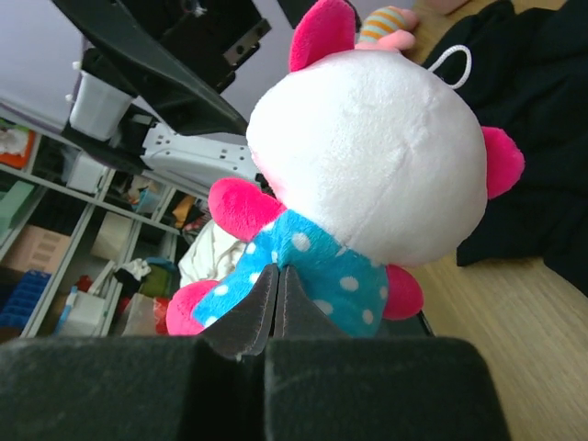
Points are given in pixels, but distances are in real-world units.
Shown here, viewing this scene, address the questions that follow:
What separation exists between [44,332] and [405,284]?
2.062 metres

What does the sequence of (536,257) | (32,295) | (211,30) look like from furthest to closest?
1. (32,295)
2. (536,257)
3. (211,30)

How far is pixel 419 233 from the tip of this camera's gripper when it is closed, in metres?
0.059

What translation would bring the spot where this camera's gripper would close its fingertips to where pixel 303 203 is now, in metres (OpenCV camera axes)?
(0.009, -0.028, 0.004)

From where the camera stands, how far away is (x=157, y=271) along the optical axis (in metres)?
2.167

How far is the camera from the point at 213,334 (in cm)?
7.7

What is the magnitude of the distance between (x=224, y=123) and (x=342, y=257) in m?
0.105

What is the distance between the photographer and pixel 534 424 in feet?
0.897

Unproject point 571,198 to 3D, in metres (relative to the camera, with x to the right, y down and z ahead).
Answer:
(0.222, -0.019, 0.288)

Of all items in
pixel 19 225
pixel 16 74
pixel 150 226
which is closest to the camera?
pixel 16 74

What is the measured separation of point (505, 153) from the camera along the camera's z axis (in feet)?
0.520

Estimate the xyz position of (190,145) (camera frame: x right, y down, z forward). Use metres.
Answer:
(-0.159, -0.116, 0.542)

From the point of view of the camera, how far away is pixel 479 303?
34.5 centimetres

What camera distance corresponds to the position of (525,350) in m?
0.297

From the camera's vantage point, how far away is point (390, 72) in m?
0.150

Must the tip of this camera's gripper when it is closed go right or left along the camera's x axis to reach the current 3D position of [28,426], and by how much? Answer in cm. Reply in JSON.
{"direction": "left", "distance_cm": 1.6}

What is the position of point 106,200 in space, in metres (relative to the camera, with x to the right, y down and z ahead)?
(-1.213, -0.139, 2.283)

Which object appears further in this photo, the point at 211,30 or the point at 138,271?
the point at 138,271

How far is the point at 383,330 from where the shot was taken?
43.4 cm

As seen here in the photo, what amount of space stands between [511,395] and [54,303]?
82.31 inches

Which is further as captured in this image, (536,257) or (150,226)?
(150,226)

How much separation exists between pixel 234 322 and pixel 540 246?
311 millimetres

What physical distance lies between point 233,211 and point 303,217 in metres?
0.032

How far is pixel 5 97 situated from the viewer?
0.760 metres

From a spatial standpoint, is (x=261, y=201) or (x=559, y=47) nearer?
(x=261, y=201)

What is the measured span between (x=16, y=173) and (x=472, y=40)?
236.5 cm

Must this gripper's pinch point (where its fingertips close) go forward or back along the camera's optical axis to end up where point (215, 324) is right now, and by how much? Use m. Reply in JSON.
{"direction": "back", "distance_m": 0.064}
